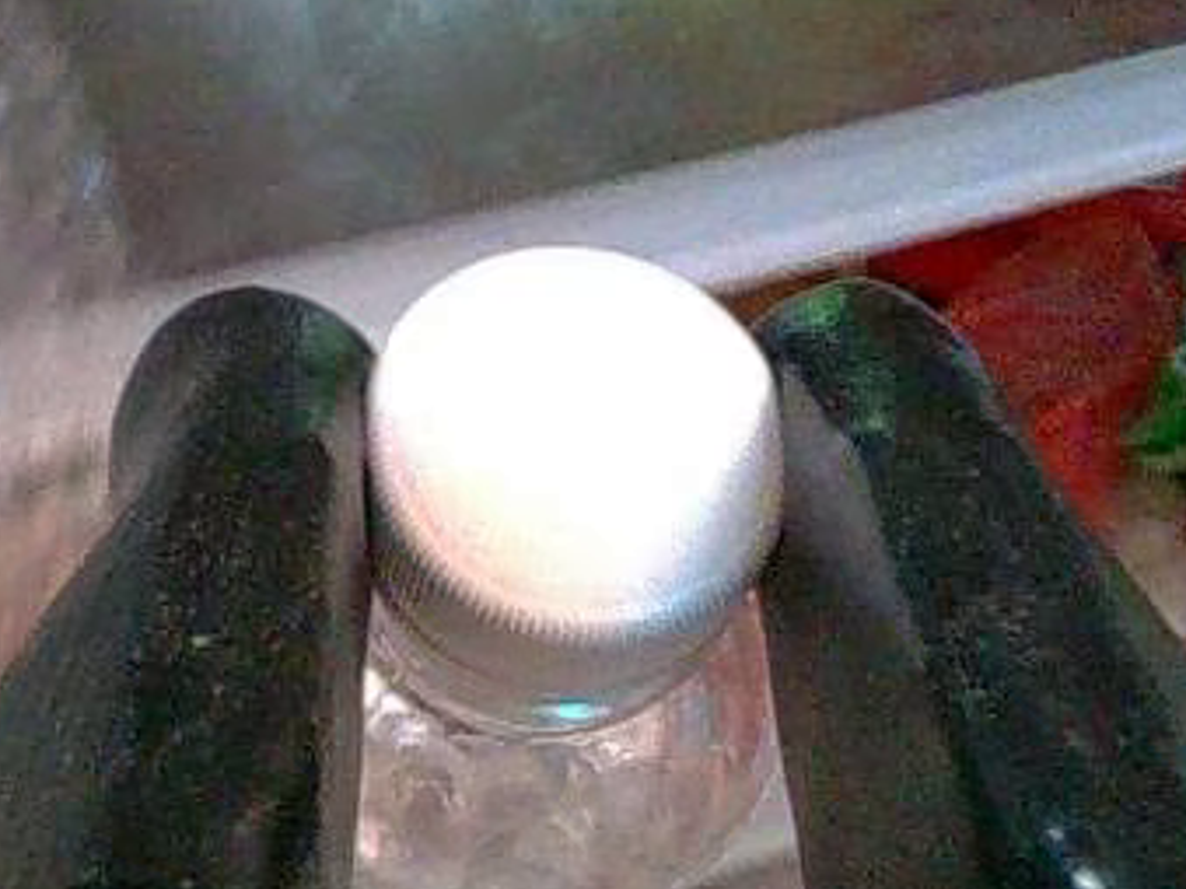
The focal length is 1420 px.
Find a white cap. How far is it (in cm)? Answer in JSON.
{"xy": [575, 446], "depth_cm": 9.0}
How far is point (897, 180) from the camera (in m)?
0.301
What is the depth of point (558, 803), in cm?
11.3
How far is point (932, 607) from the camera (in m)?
0.067
